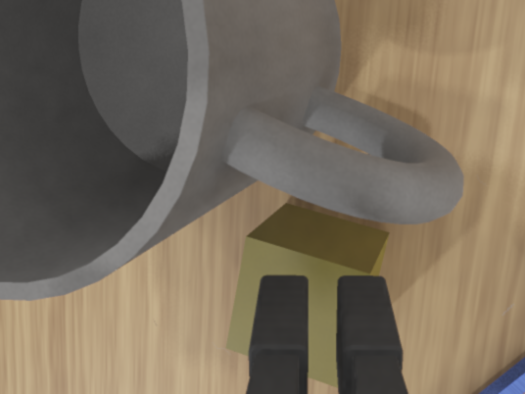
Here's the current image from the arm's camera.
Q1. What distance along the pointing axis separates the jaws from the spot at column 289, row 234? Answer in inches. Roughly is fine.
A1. 1 in

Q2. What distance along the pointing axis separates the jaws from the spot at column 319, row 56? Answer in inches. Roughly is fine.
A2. 1 in

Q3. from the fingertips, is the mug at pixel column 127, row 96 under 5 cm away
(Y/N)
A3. N

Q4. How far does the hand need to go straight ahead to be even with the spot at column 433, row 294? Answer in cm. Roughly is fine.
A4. 4 cm

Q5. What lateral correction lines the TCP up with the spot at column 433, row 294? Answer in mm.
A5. 30 mm to the right

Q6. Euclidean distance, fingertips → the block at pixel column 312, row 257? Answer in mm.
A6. 17 mm

